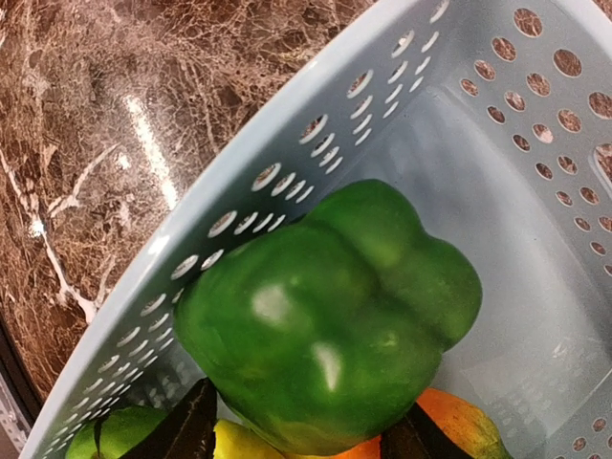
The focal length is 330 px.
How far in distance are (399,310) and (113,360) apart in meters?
0.083

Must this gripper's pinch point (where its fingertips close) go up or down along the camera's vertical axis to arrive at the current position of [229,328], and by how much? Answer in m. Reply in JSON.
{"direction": "up", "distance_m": 0.031}

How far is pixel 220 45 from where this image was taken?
142 millimetres

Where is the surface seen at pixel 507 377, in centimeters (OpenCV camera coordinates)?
(10.4, 7.3, 12.8)

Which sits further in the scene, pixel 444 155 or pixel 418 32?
pixel 444 155

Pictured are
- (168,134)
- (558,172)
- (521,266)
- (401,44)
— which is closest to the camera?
(401,44)

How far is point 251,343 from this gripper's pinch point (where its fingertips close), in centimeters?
4.1

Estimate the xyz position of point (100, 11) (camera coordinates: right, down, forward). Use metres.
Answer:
(-0.127, -0.141, 0.153)

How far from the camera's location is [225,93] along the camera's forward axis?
14.4cm

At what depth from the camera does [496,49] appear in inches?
3.00

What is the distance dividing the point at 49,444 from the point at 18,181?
178mm

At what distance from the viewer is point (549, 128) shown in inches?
3.26

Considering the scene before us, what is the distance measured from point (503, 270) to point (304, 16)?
0.150m

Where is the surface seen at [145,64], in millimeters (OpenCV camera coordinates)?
(-82, -90, 150)

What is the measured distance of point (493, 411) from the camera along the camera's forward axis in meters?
0.129

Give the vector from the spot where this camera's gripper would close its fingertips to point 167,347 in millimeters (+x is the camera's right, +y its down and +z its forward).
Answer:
(-61, 3, 45)

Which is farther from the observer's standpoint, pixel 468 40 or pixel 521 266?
pixel 521 266

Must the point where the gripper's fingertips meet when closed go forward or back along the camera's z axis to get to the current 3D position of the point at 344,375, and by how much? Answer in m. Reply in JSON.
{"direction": "back", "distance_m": 0.032}

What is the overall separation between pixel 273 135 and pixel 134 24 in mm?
166

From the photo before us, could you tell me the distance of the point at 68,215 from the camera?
16.4cm

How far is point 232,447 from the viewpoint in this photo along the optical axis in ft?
0.353

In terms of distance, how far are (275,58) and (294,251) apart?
11.1 centimetres

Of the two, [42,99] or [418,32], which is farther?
[42,99]

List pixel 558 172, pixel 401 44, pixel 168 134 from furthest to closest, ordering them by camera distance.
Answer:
pixel 168 134 → pixel 558 172 → pixel 401 44

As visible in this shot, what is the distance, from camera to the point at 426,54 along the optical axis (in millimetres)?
84

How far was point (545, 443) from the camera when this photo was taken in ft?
0.395
